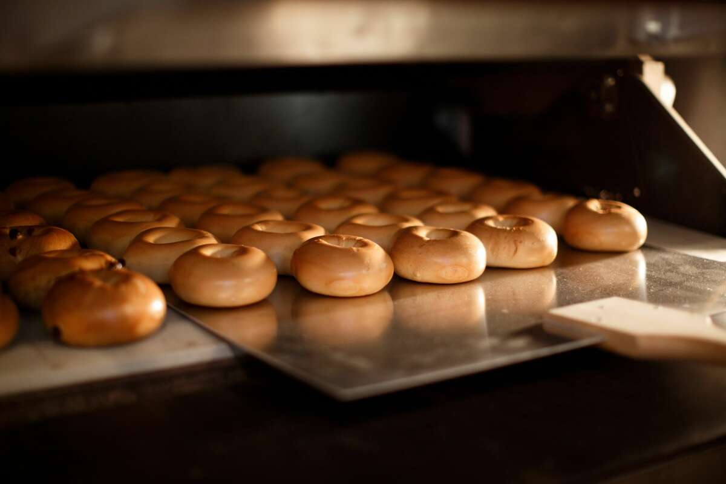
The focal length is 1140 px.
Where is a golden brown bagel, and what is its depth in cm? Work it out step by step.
Position in the image: (103, 308)
Edges: (42, 310), (166, 303)
Span in pixels = √((166 - 42)² + (310 - 303)²) = 124 px
True span ≈ 10.8 cm
Depth = focal length × true span / span in pixels = 1140 × 10.8 / 124 = 99.3 cm
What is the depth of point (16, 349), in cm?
99.6
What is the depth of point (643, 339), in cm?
99.4
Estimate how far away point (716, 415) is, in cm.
95.5
